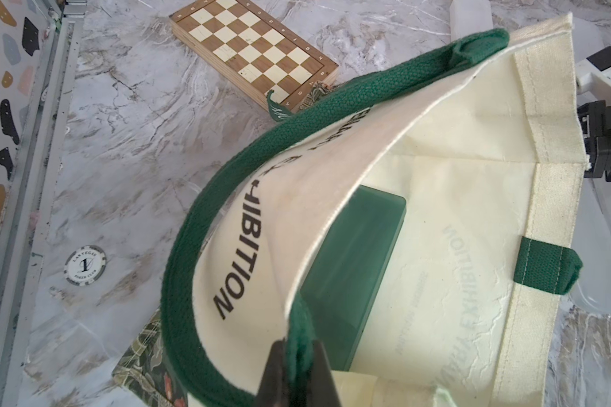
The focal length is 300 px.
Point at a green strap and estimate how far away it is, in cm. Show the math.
Pixel: (547, 268)
Opposite edges: (542, 290), (553, 245)
Apparent span = √((553 - 542)² + (290 - 245)²) = 46 px
Actual span ≈ 3.9 cm
Distance = focal length × actual span / apparent span = 300 × 3.9 / 46 = 25.4 cm
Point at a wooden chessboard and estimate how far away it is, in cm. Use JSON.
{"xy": [241, 40], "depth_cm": 44.2}
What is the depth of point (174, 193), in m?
0.364
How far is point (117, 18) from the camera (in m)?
0.470
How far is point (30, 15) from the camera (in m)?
0.468
